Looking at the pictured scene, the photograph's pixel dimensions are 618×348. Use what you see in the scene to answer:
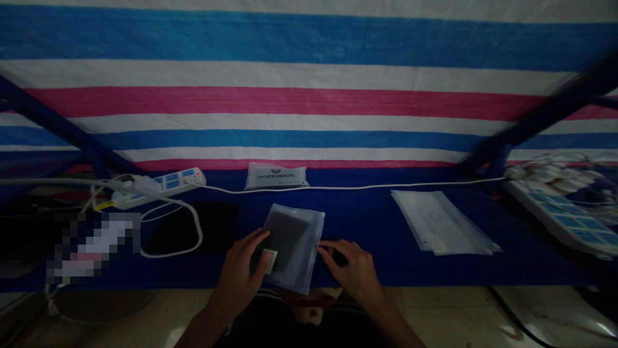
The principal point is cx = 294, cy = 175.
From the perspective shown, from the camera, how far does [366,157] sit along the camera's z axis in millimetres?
525

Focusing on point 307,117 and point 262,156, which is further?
point 262,156

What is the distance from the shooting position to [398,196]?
16.65 inches

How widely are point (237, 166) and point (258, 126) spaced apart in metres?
0.203

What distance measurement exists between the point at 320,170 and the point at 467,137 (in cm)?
44.3

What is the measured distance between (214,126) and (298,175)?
11.71 inches

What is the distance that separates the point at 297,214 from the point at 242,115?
0.367 meters

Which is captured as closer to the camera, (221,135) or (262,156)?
(221,135)

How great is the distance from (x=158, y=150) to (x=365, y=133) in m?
0.641

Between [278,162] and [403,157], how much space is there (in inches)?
16.53

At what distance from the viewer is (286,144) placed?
0.488m

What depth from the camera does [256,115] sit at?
410 millimetres

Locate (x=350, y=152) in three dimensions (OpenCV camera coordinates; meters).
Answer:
(0.185, -0.102, 0.513)

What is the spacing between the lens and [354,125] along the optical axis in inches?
17.28

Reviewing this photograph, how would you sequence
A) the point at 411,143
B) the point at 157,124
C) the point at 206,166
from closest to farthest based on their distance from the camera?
the point at 157,124 → the point at 411,143 → the point at 206,166

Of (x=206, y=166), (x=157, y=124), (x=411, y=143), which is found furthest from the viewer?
(x=206, y=166)

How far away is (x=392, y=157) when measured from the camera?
1.704ft

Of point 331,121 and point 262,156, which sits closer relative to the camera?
point 331,121

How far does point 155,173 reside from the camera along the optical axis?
1.826 ft

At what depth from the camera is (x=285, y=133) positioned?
45.4 cm

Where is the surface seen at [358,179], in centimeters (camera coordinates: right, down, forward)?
(23.6, 2.3, 57.5)

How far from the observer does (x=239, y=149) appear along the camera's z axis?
495 millimetres

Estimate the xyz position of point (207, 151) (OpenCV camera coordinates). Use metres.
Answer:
(-0.281, -0.101, 0.494)
